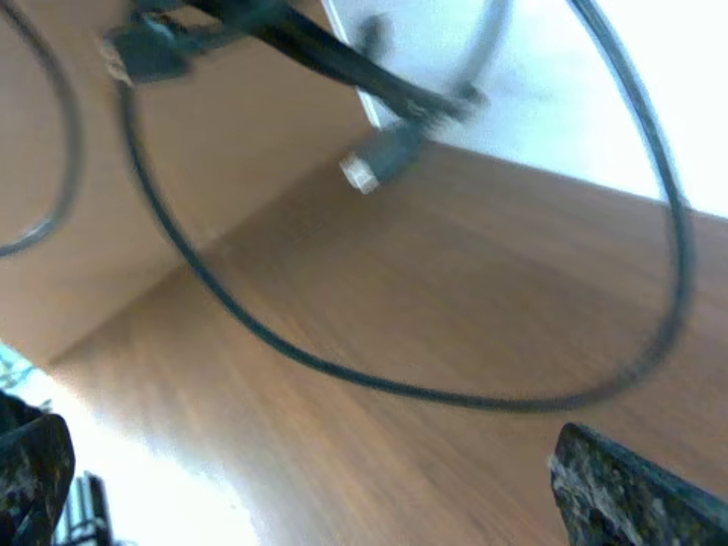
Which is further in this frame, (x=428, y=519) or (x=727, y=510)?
(x=428, y=519)

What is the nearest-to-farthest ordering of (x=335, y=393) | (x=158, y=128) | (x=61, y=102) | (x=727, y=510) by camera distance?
(x=727, y=510) → (x=335, y=393) → (x=61, y=102) → (x=158, y=128)

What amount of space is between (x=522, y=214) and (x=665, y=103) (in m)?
0.206

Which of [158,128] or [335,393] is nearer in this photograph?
[335,393]

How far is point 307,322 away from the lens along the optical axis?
688 millimetres

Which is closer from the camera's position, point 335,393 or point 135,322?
point 335,393

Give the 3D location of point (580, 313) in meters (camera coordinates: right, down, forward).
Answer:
(0.226, 0.042, 0.541)

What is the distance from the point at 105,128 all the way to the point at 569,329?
2.474ft

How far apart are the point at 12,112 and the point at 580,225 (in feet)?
2.722

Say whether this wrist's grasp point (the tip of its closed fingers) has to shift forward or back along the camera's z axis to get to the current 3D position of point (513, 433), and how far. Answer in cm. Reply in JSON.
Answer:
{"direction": "forward", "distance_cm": 37.6}

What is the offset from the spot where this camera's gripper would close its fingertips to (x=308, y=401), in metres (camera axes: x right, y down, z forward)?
(-0.058, 0.118, 0.490)

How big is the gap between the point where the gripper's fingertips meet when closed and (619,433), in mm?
424

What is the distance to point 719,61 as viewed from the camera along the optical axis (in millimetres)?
469

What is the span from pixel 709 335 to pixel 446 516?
288 millimetres

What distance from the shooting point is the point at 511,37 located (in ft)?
2.081

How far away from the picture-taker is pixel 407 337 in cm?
60.4

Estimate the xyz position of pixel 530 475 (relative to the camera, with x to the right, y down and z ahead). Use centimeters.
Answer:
(14.1, 17.4, 43.7)

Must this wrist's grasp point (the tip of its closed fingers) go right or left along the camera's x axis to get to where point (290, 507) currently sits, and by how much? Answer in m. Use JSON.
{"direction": "left", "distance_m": 0.066}

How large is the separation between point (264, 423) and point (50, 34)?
0.658 meters

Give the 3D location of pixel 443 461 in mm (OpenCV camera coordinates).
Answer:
(74, 178, 474)

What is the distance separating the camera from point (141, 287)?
3.013ft

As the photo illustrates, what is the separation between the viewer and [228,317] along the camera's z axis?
2.512ft

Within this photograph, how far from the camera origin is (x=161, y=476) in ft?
1.901

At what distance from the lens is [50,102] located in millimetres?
726

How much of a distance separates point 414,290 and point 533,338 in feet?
0.559

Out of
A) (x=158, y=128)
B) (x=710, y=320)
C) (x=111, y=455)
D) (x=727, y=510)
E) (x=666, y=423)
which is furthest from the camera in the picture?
(x=158, y=128)

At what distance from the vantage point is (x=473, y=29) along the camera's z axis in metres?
0.675
